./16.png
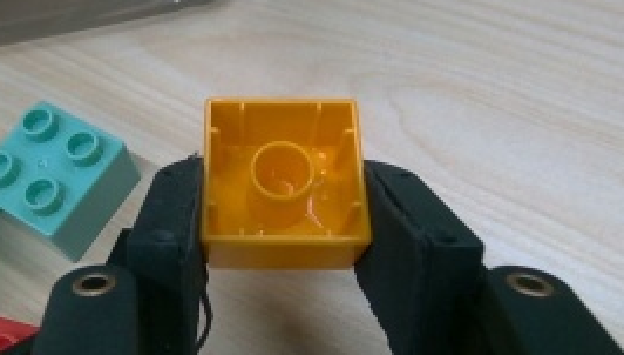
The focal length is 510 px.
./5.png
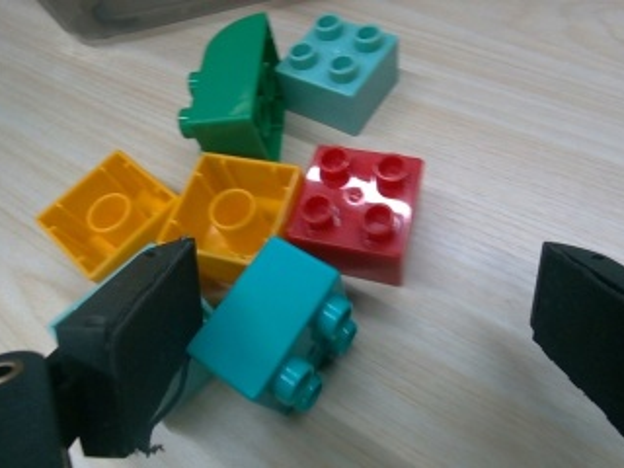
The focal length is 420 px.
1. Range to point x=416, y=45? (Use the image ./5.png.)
16.7 centimetres
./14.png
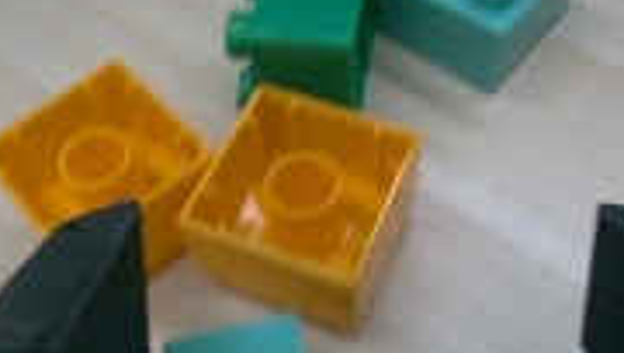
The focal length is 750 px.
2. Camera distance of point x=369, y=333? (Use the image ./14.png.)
13.5 centimetres
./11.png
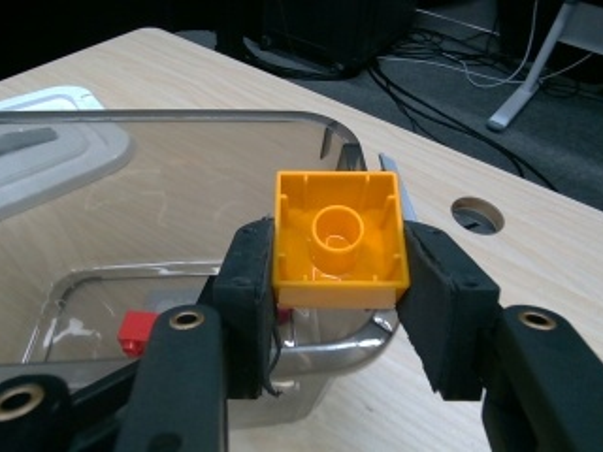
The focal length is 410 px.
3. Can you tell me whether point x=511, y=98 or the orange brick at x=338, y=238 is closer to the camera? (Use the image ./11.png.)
the orange brick at x=338, y=238
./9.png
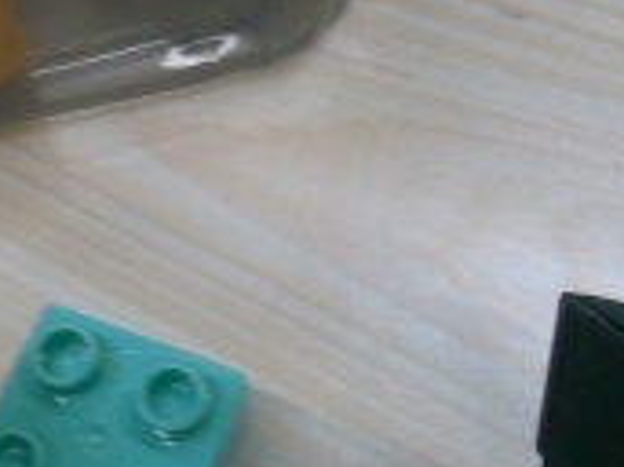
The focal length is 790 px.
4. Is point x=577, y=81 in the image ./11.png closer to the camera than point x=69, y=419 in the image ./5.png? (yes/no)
no
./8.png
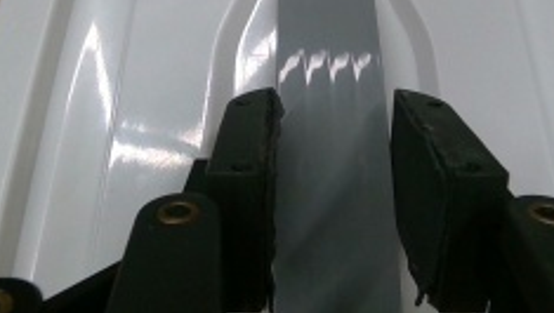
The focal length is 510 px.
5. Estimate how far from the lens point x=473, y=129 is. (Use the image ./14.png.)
15.9 centimetres
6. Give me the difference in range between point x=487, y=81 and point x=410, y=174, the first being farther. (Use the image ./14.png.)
2.8 centimetres
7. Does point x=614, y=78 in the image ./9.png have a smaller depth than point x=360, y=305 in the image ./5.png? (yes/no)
no
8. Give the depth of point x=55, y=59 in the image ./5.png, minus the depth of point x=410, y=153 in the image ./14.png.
7.7 centimetres
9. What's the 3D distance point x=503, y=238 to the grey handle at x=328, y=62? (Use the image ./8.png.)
7.4 centimetres
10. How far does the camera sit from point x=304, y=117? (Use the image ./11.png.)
25.4 centimetres
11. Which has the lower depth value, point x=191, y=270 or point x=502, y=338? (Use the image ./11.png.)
point x=502, y=338
